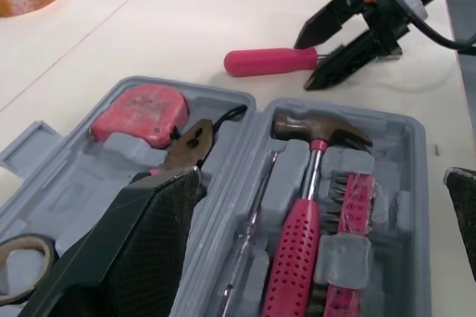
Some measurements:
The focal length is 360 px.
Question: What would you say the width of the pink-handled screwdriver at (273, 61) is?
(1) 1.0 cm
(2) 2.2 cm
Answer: (2)

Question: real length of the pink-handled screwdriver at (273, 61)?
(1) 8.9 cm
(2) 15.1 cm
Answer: (1)

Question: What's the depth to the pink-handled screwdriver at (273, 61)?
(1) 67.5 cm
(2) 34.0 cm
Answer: (2)

